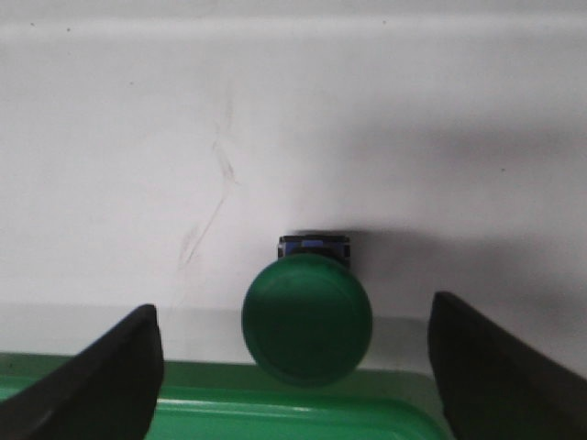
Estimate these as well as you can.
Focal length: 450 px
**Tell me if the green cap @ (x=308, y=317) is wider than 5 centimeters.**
No.

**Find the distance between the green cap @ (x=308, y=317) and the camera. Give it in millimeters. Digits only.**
132

